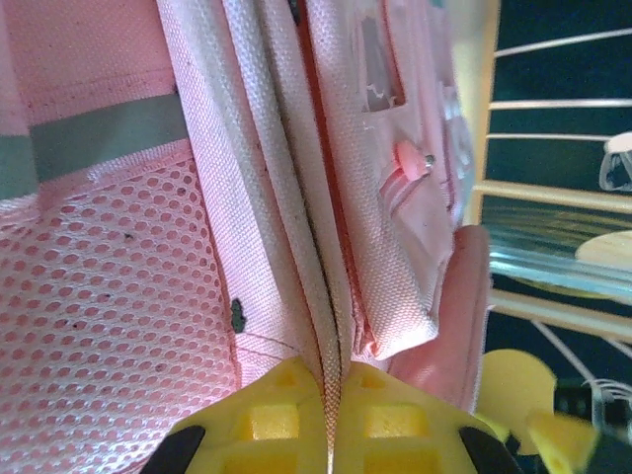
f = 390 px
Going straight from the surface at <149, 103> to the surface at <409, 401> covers 94 millimetres.
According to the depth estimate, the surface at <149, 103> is 102 millimetres from the camera.
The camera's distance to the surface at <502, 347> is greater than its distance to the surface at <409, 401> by 663 millimetres.
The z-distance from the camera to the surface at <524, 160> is 483 millimetres.
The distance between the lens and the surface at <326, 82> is 83 millimetres.
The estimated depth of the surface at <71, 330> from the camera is 97 millimetres.
